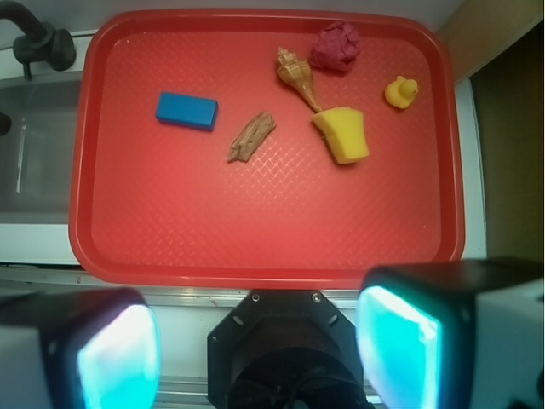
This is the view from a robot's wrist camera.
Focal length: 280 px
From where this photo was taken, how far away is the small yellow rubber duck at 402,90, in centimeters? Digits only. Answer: 29.0
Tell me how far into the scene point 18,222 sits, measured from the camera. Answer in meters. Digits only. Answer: 0.293
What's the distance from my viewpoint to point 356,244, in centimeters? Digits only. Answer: 29.4
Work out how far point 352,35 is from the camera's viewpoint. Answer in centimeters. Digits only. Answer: 27.5
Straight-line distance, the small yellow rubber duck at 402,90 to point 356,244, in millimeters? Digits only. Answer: 171
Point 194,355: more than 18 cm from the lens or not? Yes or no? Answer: Yes
